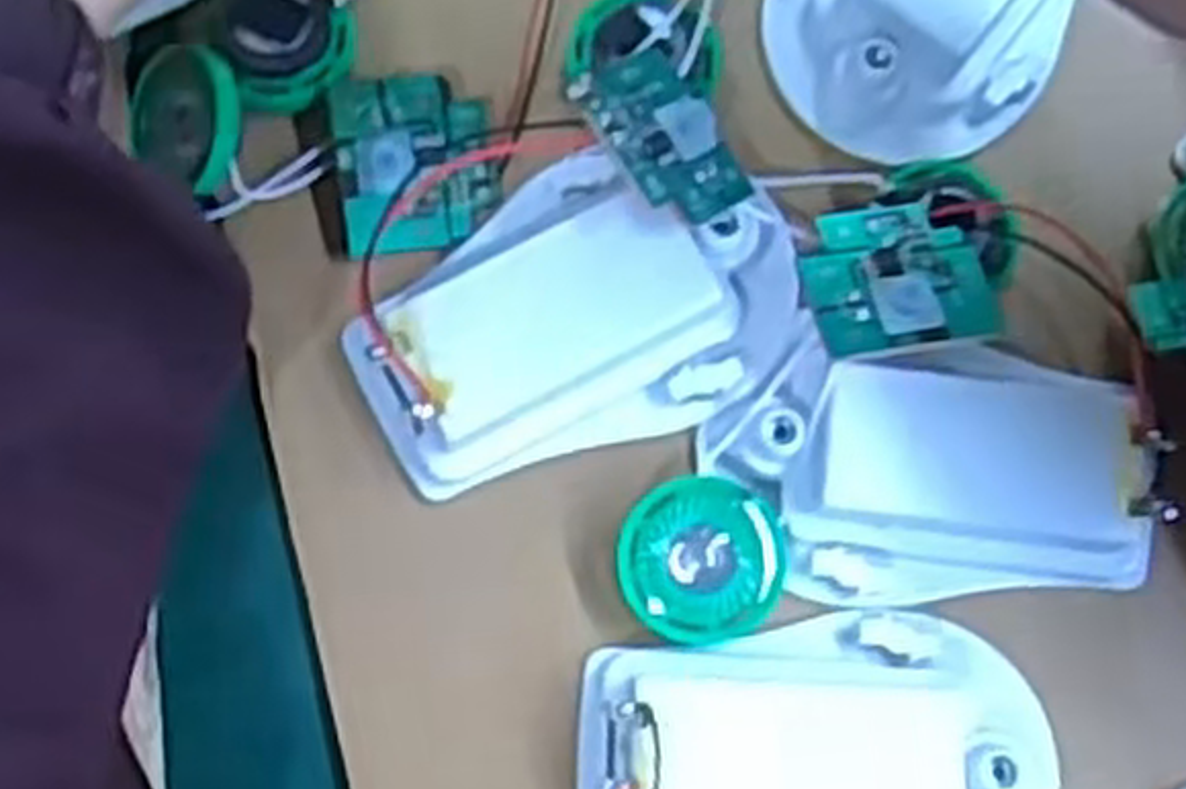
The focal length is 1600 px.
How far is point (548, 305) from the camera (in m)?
0.274
